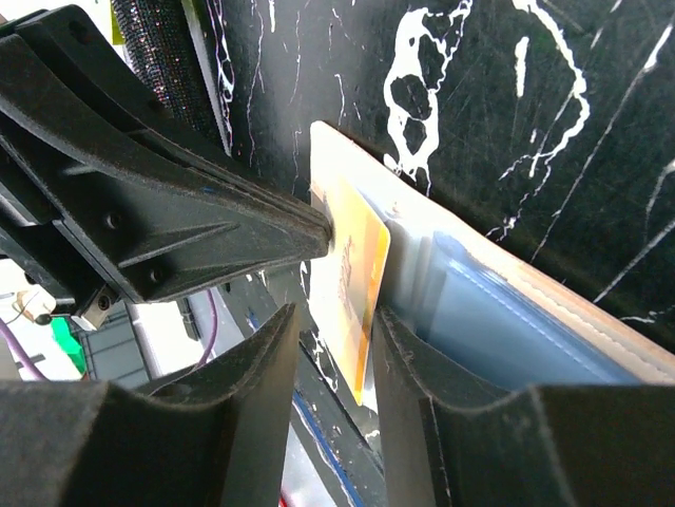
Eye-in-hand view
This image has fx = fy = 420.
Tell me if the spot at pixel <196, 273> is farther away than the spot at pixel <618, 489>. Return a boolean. true
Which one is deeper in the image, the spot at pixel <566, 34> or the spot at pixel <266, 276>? the spot at pixel <266, 276>
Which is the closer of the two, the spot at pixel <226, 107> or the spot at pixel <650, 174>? the spot at pixel <650, 174>
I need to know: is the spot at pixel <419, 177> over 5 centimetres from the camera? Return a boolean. true
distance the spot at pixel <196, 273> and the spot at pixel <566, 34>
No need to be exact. about 15 centimetres
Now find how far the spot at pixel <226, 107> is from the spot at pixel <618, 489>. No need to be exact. about 26 centimetres
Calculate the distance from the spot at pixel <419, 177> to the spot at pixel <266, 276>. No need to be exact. about 19 centimetres
